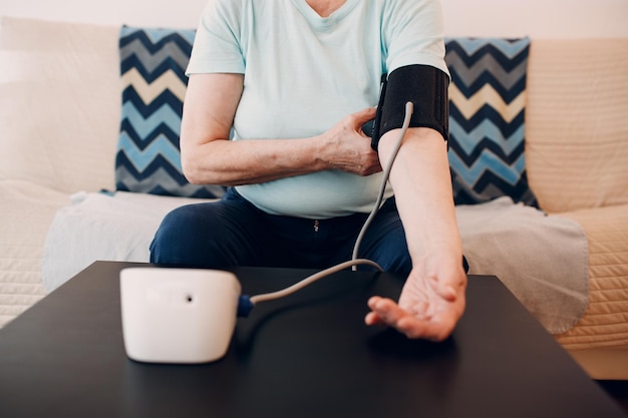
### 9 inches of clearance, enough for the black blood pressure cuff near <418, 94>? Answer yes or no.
yes

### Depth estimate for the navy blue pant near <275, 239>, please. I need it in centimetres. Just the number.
154.8

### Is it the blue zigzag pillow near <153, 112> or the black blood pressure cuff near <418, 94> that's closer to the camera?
black blood pressure cuff

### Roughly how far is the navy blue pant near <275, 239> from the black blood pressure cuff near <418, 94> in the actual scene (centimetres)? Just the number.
39.8

